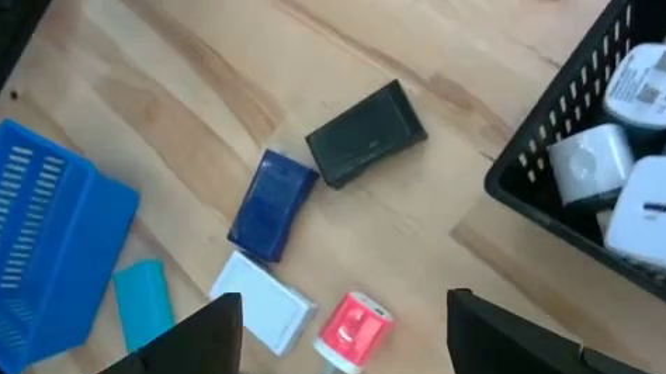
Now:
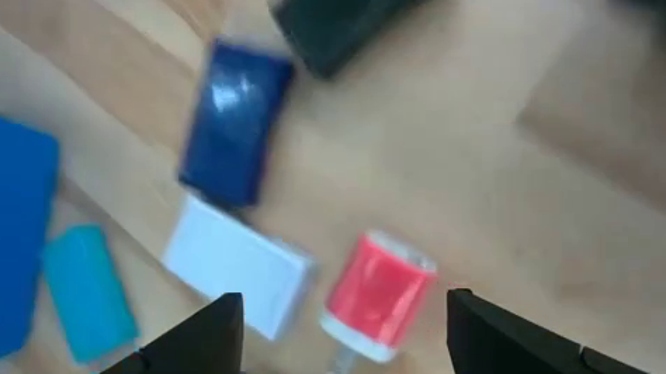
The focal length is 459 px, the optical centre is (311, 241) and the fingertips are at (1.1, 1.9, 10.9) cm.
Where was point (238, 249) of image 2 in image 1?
[263, 291]
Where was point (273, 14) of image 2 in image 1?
[306, 140]
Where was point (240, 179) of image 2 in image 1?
[272, 243]
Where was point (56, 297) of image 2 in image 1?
[122, 310]
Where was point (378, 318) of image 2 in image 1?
[353, 346]
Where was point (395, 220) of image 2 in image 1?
[371, 285]
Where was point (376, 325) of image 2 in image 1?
[351, 351]
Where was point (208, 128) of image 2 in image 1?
[253, 206]
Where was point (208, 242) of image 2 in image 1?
[244, 284]
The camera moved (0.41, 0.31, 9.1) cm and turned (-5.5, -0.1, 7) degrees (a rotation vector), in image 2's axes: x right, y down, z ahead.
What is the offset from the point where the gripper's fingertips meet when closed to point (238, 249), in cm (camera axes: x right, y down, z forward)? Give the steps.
In image 1: (263, 291)
Lens distortion: small
Corrected for the turn = (263, 291) rotated by (5.5, 0.1, -7) degrees = (268, 252)
Parallax in x = 268 - 238 = 30 px
Pixels from centre = 268 - 311 = -43 px
Depth = (focal length * move right - pixels from centre * move ahead) / parallax = (459 * 0.41 - (-43) * 9.1) / 30 = (188.19 - (-391.3)) / 30 = 579.49 / 30 = 19.3 cm
Right of the camera = (x - centre x) * depth / focal length = (238 - 311) * 19.3 / 459 = -3.1 cm
Down from the camera = (y - centre y) * depth / focal length = (249 - 241) * 19.3 / 459 = 0.3 cm
Offset = (right, down, depth) - fingertips = (-3.1, 0.3, 19.3) - (1.1, 1.9, 10.9) = (-4.2, -1.6, 8.4) cm
Between the fingers? no
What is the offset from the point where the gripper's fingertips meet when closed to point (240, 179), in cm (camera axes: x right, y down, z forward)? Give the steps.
In image 1: (272, 243)
Lens distortion: small
Corrected for the turn = (272, 243) rotated by (5.5, 0.1, -7) degrees = (271, 204)
Parallax in x = 271 - 240 = 31 px
Pixels from centre = 271 - 311 = -40 px
Depth = (focal length * move right - pixels from centre * move ahead) / parallax = (459 * 0.41 - (-40) * 9.1) / 31 = (188.19 - (-364)) / 31 = 552.19 / 31 = 17.8 cm
Right of the camera = (x - centre x) * depth / focal length = (240 - 311) * 17.8 / 459 = -2.8 cm
Down from the camera = (y - centre y) * depth / focal length = (179 - 241) * 17.8 / 459 = -2.4 cm
Offset = (right, down, depth) - fingertips = (-2.8, -2.4, 17.8) - (1.1, 1.9, 10.9) = (-3.9, -4.3, 6.9) cm
Between the fingers? no
